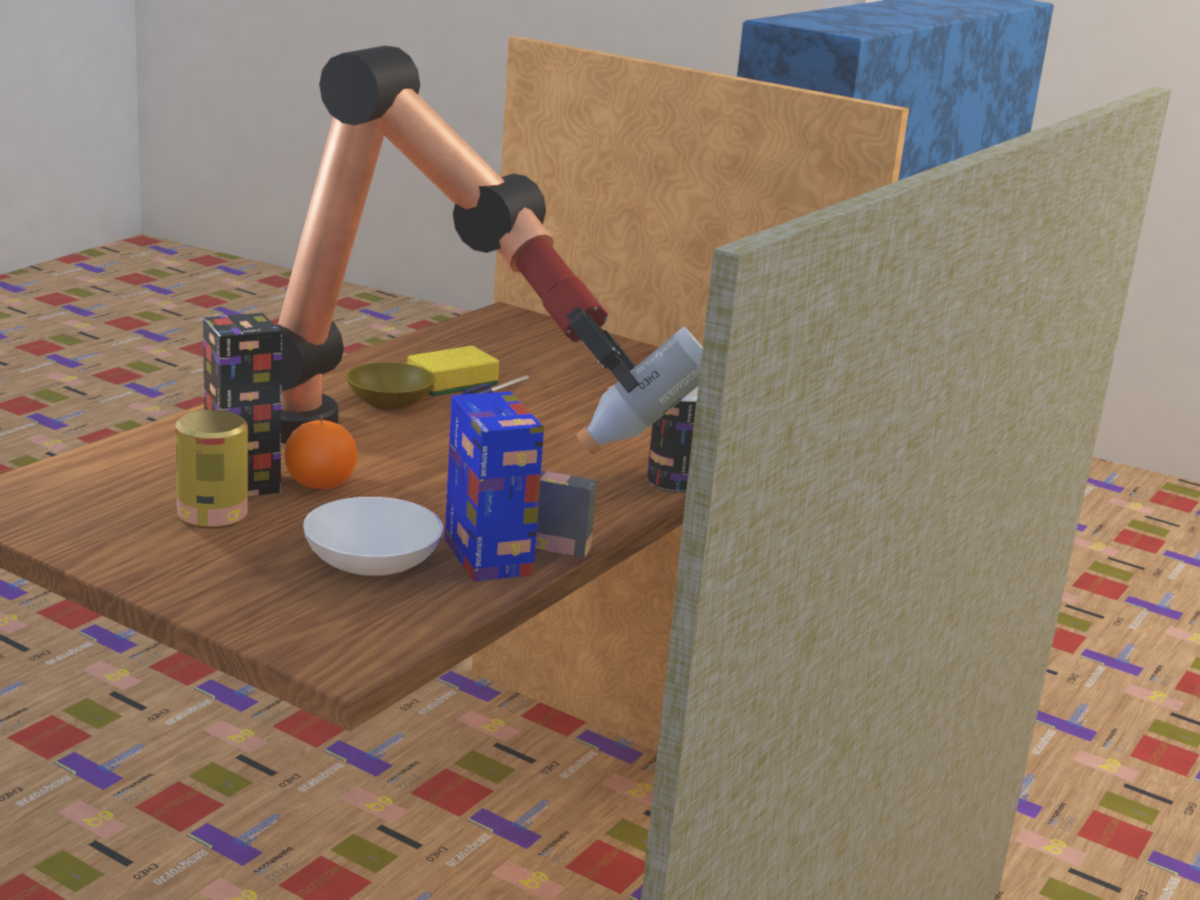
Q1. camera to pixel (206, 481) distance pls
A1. approx. 169 centimetres

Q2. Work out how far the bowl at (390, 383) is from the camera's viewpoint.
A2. approx. 213 centimetres

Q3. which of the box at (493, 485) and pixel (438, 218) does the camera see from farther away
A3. pixel (438, 218)

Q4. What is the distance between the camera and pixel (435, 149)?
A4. approx. 180 centimetres

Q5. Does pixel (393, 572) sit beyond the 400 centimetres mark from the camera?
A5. no

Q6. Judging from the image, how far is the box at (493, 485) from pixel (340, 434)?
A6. approx. 27 centimetres

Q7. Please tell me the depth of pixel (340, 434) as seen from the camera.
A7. approx. 181 centimetres

